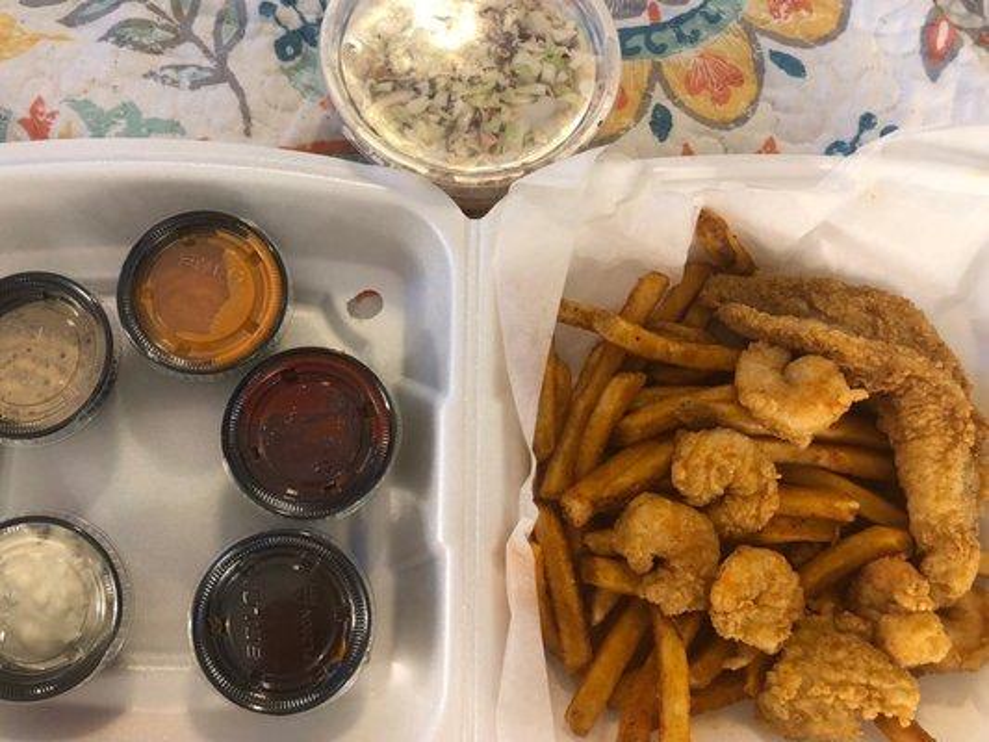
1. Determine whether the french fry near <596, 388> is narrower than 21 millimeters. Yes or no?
Yes
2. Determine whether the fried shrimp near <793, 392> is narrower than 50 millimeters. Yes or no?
Yes
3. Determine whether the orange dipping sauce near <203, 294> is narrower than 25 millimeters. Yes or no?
No
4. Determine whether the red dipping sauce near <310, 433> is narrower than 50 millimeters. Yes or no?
No
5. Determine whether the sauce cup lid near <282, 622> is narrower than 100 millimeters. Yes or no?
Yes
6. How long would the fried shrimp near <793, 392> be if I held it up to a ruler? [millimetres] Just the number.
42
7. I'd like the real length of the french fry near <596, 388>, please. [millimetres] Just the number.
92
